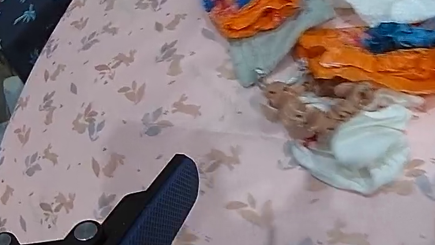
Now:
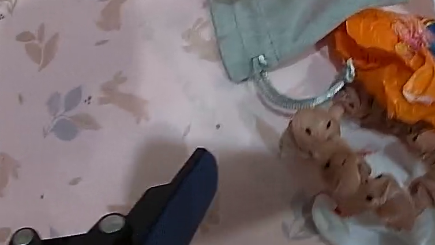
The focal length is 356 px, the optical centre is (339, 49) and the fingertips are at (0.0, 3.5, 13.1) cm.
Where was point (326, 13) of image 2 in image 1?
[289, 38]
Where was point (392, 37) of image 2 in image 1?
[321, 39]
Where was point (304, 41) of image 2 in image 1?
[279, 56]
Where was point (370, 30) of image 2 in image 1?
[307, 39]
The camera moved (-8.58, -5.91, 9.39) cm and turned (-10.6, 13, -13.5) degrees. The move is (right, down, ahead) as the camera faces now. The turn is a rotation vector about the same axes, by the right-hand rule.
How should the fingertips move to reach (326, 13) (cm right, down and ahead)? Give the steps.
Same point in image 1: (289, 38)
Lens distortion: small
With the camera's turn undone = (289, 38) rotated by (10.6, -13, 13.5) degrees = (213, -54)
Shift in x = 213 - 326 = -113 px
Pixels from centre = 213 - 339 = -126 px
Depth = (focal length * move right - pixels from centre * move ahead) / shift = (356 * (-8.58) - (-126) * 9.39) / (-113) = (-3054.48 - (-1183.14)) / (-113) = -1871.34 / (-113) = 16.6 cm
Right of the camera = (x - centre x) * depth / focal length = (326 - 339) * 16.6 / 356 = -0.6 cm
Down from the camera = (y - centre y) * depth / focal length = (13 - 49) * 16.6 / 356 = -1.7 cm
Offset = (right, down, depth) - fingertips = (-0.6, -1.7, 16.6) - (0.0, 3.5, 13.1) = (-0.6, -5.2, 3.5) cm
Between the fingers? no
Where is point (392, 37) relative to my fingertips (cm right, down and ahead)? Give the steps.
Same point in image 1: (321, 39)
Lens distortion: small
With the camera's turn undone = (321, 39) rotated by (10.6, -13, 13.5) degrees = (248, -44)
Shift in x = 248 - 392 = -144 px
Pixels from centre = 248 - 339 = -91 px
Depth = (focal length * move right - pixels from centre * move ahead) / shift = (356 * (-8.58) - (-91) * 9.39) / (-144) = (-3054.48 - (-854.49)) / (-144) = -2199.99 / (-144) = 15.3 cm
Right of the camera = (x - centre x) * depth / focal length = (392 - 339) * 15.3 / 356 = 2.3 cm
Down from the camera = (y - centre y) * depth / focal length = (37 - 49) * 15.3 / 356 = -0.5 cm
Offset = (right, down, depth) - fingertips = (2.3, -0.5, 15.3) - (0.0, 3.5, 13.1) = (2.3, -4.0, 2.2) cm
Between the fingers? no
